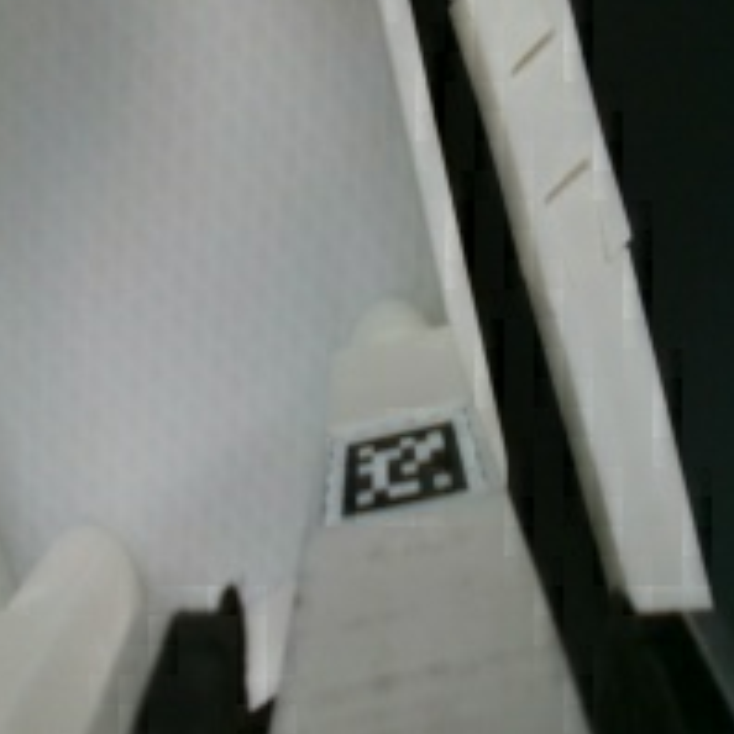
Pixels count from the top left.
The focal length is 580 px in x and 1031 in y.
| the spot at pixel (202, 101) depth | 16.6cm |
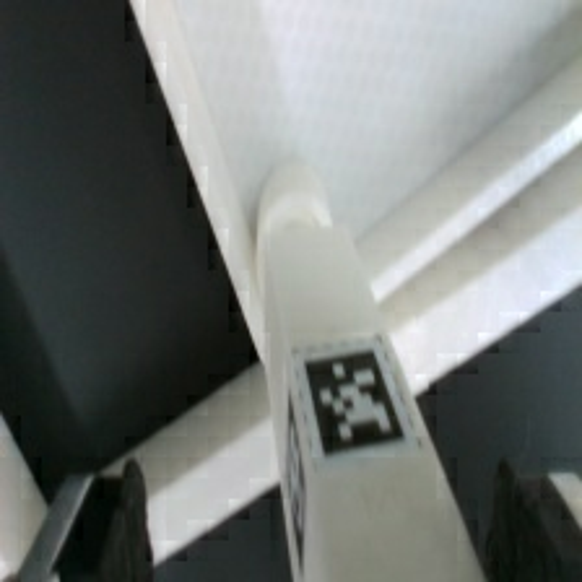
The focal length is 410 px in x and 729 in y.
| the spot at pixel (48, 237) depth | 19.0cm |
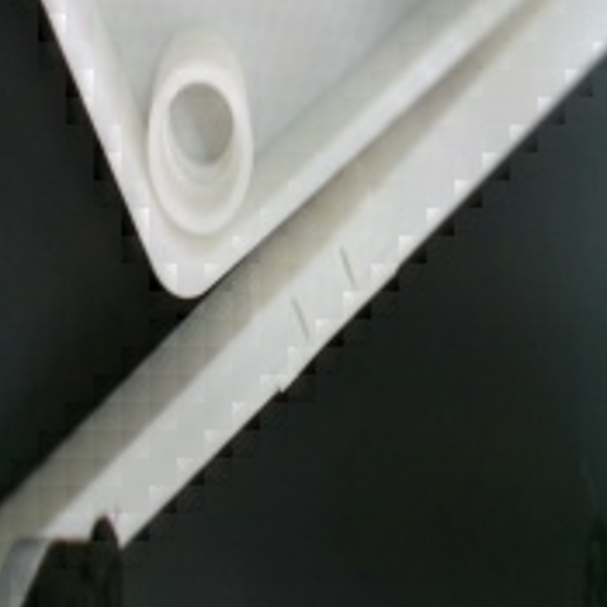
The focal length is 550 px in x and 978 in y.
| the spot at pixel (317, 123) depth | 19.8cm |
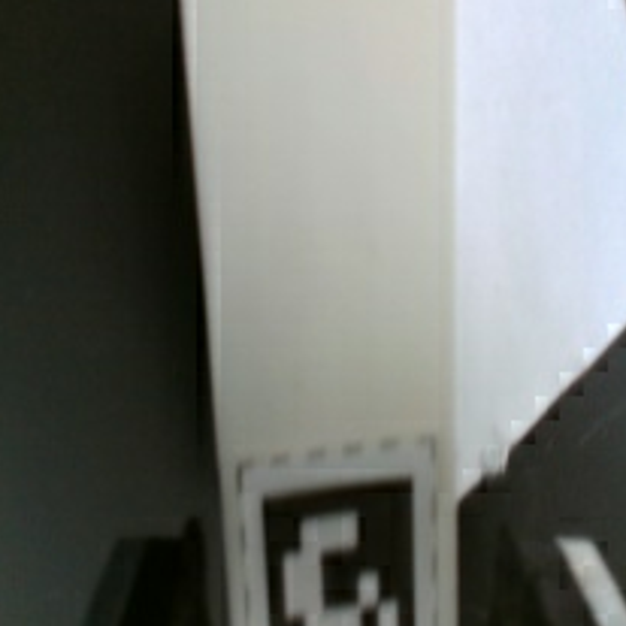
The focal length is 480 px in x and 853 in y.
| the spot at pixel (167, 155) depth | 8.7cm |
